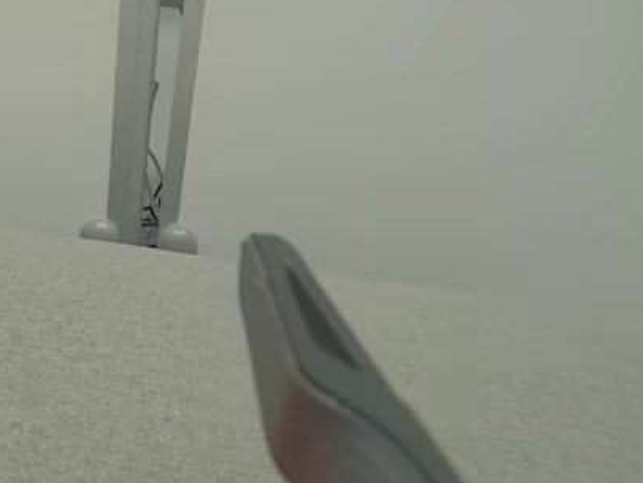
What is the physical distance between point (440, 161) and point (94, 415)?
1.639ft

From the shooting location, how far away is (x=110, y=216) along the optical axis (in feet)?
2.42

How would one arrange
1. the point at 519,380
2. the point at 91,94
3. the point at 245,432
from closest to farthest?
the point at 245,432
the point at 519,380
the point at 91,94

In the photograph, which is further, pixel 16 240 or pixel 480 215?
pixel 480 215

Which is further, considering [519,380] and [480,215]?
[480,215]

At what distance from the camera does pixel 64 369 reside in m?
0.32

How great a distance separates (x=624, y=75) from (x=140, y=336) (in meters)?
0.51

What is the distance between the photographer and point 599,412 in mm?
394

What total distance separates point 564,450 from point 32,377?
0.710ft

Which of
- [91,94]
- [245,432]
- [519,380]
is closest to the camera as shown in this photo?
[245,432]

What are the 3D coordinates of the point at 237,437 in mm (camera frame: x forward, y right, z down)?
(311, -32, 76)

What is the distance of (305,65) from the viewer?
2.279 feet

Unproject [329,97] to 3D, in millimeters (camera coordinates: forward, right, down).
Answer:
(709, 6, -125)

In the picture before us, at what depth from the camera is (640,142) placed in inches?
29.36

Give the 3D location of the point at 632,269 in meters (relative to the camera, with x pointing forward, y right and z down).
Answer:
(0.800, 0.261, 0.022)

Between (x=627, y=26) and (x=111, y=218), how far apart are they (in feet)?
1.49

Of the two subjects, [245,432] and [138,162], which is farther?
[138,162]

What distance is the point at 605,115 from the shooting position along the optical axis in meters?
0.73

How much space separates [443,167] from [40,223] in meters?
0.37

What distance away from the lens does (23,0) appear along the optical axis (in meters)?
0.63

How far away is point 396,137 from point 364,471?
66.5 centimetres

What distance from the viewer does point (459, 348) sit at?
420 millimetres

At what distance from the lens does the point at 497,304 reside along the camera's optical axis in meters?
0.48
